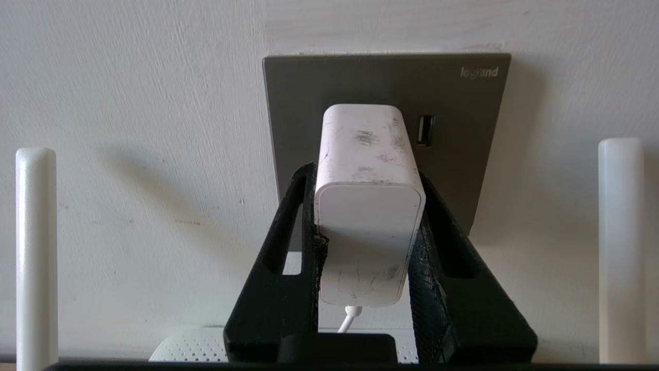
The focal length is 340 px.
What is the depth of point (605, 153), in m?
0.12
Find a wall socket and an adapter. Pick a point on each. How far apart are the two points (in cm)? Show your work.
Wall socket: pixel (464, 129), depth ≈ 12.3 cm
Adapter: pixel (368, 206), depth ≈ 9.0 cm
Difference in the image plane ≈ 4.7 cm
Depth difference = 12.3 − 9.0 = 3.3 cm
Total distance = √(difference in the image plane² + depth difference²) = √(4.7² + 3.3²) = 5.7 cm
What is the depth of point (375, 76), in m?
0.12
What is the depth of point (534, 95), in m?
0.12
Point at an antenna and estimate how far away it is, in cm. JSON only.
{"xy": [36, 257], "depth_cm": 13.3}
